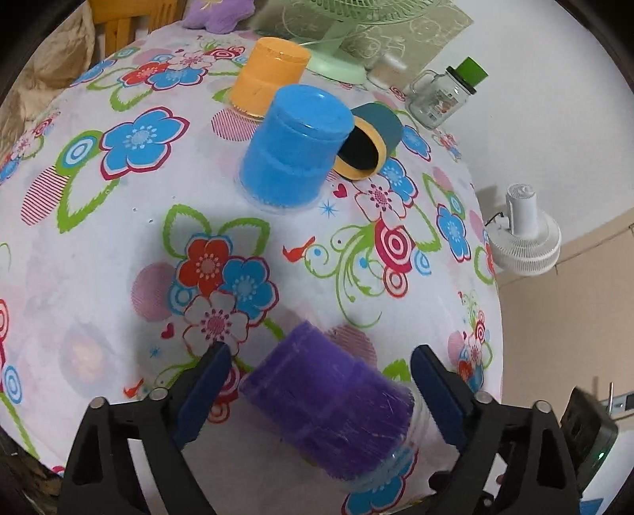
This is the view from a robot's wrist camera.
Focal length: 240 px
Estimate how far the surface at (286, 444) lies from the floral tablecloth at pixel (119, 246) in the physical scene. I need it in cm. Approximately 17.0 centimeters
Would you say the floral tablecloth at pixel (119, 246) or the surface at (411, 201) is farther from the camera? The surface at (411, 201)
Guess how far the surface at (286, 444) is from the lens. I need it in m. Approximately 0.130 meters
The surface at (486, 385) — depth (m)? Approximately 0.236 meters
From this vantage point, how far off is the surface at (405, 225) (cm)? Approximately 24.3 centimeters
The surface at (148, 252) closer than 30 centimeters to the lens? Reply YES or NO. YES
